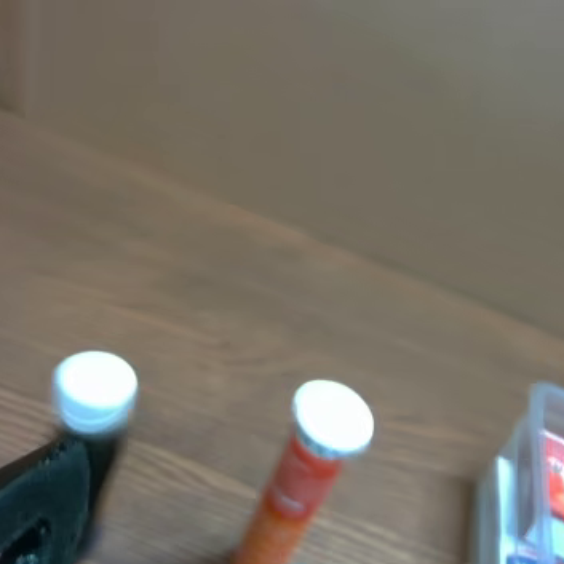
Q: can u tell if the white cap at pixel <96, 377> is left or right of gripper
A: The answer is left.
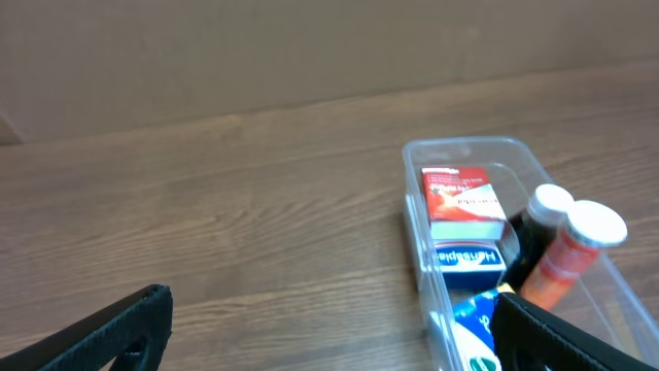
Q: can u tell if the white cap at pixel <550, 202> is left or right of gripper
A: The answer is right.
